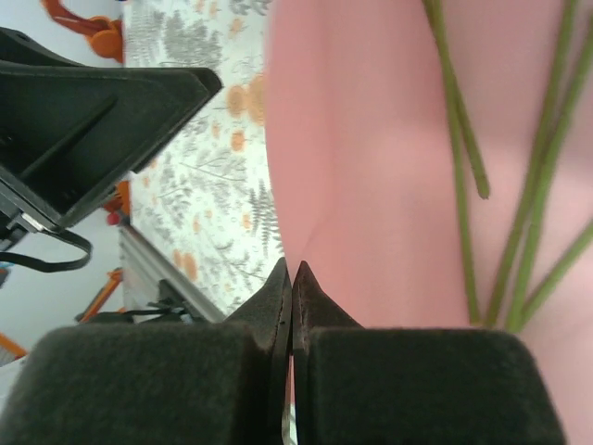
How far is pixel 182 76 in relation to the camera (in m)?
0.149

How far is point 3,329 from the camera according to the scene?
2.092ft

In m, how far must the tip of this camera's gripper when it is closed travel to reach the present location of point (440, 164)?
0.122

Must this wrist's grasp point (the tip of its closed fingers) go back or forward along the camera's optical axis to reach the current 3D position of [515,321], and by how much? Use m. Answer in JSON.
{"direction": "forward", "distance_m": 0.040}

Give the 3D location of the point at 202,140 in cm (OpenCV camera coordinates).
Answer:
(-11.1, -9.3, 41.9)

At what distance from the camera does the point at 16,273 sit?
2.046 ft

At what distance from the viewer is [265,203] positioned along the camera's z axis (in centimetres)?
34.6

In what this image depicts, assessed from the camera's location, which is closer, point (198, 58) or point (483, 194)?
point (483, 194)

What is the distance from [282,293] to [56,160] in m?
0.118

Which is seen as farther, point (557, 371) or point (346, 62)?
point (346, 62)

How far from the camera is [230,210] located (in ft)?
1.299

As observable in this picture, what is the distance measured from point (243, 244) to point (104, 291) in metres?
0.513

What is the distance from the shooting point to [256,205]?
1.175 feet

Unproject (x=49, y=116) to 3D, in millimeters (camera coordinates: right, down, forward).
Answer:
(-102, -43, 148)

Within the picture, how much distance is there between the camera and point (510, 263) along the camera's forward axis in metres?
0.192

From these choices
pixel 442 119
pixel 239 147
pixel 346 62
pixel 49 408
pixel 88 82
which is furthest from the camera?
pixel 239 147

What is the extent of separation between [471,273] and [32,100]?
228 mm

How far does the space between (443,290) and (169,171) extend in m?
0.405

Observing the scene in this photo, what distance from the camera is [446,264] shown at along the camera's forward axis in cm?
21.6

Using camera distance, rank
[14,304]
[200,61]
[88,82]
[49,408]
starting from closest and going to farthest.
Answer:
[49,408] → [88,82] → [200,61] → [14,304]

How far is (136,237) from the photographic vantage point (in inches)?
25.65

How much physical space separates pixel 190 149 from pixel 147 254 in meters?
0.259

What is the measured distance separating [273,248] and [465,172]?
0.624 ft

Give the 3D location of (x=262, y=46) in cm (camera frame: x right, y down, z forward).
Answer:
(-3.1, -15.2, 31.6)

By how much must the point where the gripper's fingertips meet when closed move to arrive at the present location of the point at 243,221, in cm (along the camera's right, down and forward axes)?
(-5.6, -1.9, 23.1)

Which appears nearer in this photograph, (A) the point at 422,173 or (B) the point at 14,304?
(A) the point at 422,173

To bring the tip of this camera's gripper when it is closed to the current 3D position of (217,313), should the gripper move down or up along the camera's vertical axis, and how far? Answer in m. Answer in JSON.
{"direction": "down", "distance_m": 0.097}
